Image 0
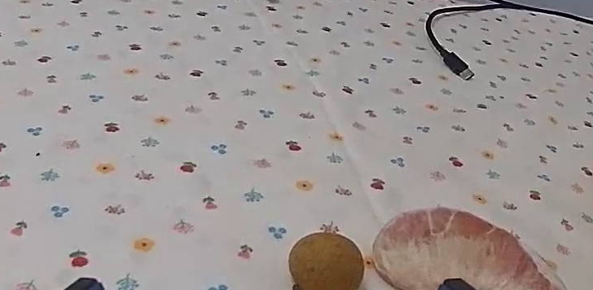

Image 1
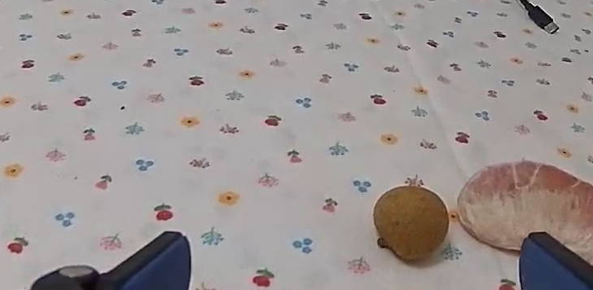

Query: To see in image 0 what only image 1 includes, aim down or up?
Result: down
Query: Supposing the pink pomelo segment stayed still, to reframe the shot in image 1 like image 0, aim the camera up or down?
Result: up
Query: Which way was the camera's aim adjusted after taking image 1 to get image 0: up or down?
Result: up
